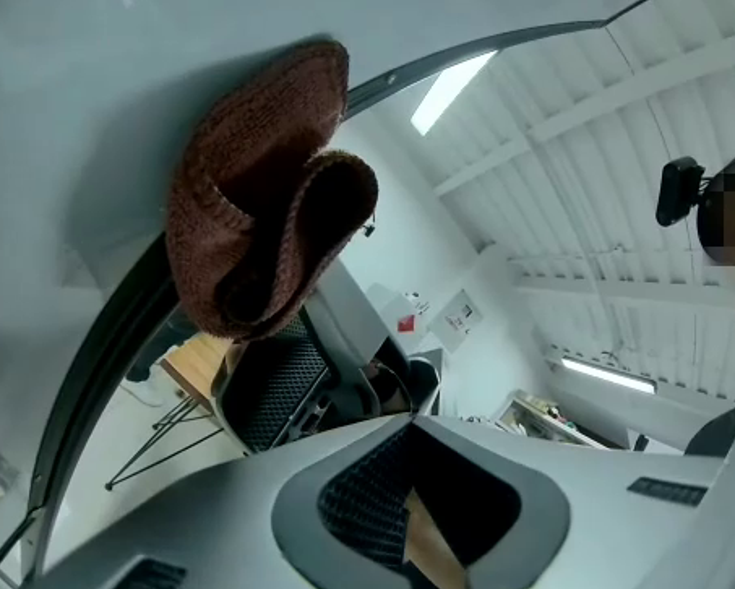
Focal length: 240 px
What is the depth value of the surface at [515, 286] in centimeters? Leave out the unit.
=> 264
The surface at [406, 158] and the surface at [627, 167]: which is further from the camera?
=> surface at [406, 158]
Find the real distance, not the image one, between the surface at [627, 167] and the surface at [429, 206]. (Unit: centimeters) Leave out the unit.
=> 193
Can you tell how far the surface at [429, 206] is from the camera in centimeters? Leave out the unit.
=> 259
Going by depth from the camera, is the surface at [607, 232] the nearer one relative to the surface at [554, 302]? Yes or no?
=> yes
Distance of the surface at [554, 302] relative to the surface at [515, 286] in centimeters? Leave out the unit.
=> 53
Could you work out the distance between the surface at [406, 158] and the surface at [607, 232] in centimeters? Leave out the unit.
=> 212
I'd like the distance from the camera to the surface at [464, 356]. (Unit: centimeters) Leave out the unit.
=> 266
